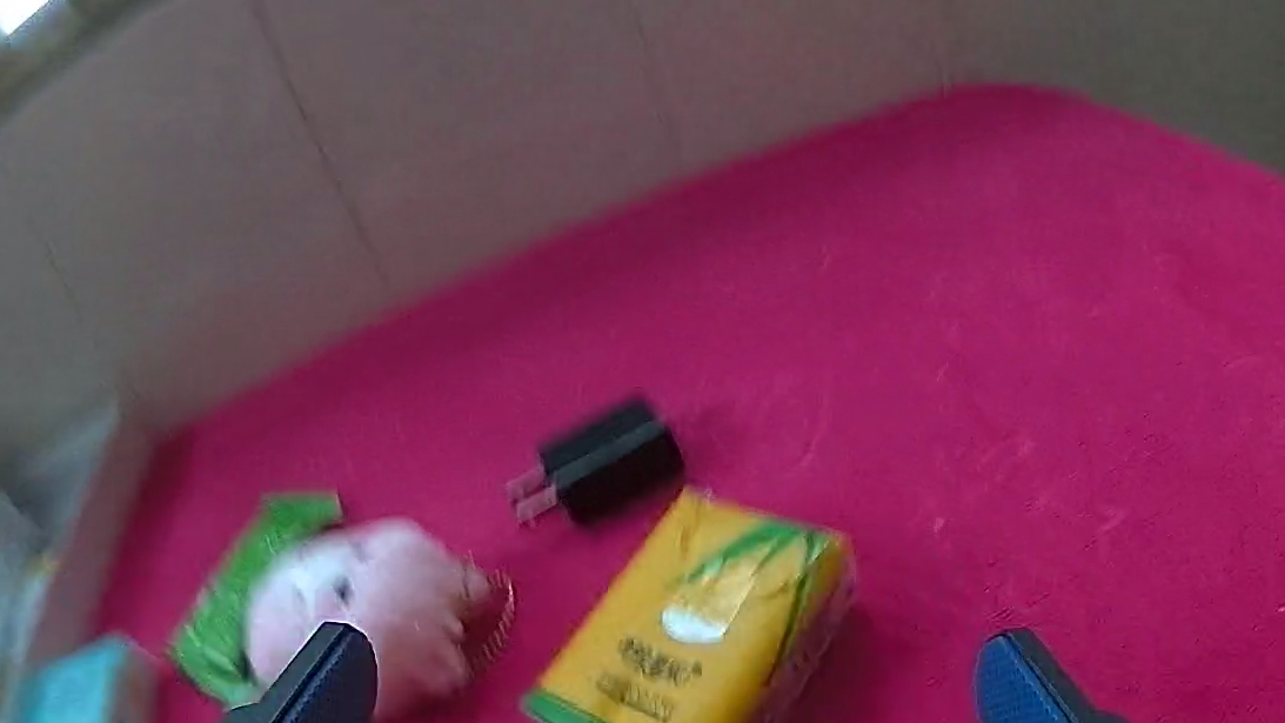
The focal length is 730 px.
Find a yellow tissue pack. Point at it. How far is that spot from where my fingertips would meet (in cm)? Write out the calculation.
Where the fingertips would meet: at (679, 639), depth ≈ 12.9 cm
Yellow tissue pack: at (696, 671), depth ≈ 15.1 cm
Forward = object depth - fingertip depth = 15.1 - 12.9 = 2.2 cm
Right of the fingertips ≈ 0.4 cm
Down from the fingertips ≈ 1.3 cm
Total distance = √(forward² + right² + down²) = √(2.2² + 0.4² + 1.3²) = 2.6 cm
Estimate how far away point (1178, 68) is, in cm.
49.6
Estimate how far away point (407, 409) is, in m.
0.325
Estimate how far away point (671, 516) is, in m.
0.188
